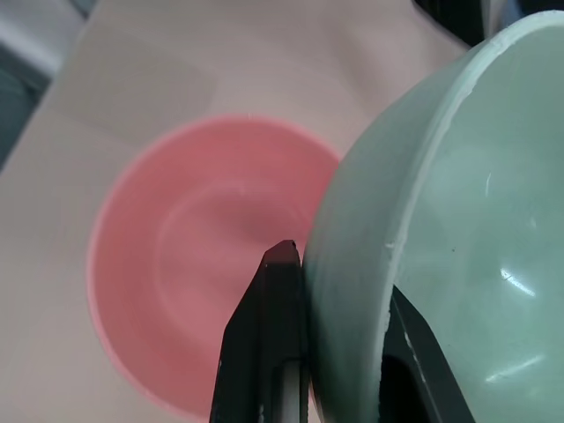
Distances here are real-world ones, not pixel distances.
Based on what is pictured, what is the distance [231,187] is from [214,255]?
42mm

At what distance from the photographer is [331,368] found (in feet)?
0.202

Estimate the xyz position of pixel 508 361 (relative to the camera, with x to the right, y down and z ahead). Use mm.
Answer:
(97, 63, 144)

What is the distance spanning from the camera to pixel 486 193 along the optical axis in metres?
0.133

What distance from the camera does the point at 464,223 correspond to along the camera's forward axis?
0.442 ft

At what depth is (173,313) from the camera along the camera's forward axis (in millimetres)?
194

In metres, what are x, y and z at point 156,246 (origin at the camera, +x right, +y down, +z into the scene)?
(-0.067, 0.020, 0.193)

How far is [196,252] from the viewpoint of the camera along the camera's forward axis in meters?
0.205

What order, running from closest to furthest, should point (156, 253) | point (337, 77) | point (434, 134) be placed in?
point (434, 134) < point (156, 253) < point (337, 77)

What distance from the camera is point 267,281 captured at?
0.070 m

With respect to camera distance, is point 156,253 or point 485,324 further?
point 156,253

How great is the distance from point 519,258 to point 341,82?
180 mm

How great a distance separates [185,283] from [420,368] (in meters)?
0.161

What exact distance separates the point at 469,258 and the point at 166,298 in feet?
0.499

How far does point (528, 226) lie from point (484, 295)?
0.109ft

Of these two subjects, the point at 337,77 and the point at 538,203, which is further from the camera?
the point at 337,77

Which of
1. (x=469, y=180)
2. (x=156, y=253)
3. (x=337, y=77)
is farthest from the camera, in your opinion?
(x=337, y=77)

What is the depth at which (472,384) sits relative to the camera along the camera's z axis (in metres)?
0.140

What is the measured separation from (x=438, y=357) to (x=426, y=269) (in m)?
0.077

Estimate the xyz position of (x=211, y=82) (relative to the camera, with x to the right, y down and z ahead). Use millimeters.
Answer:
(-43, -85, 230)

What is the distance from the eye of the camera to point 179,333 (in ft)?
0.631

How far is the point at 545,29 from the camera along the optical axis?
0.065 meters
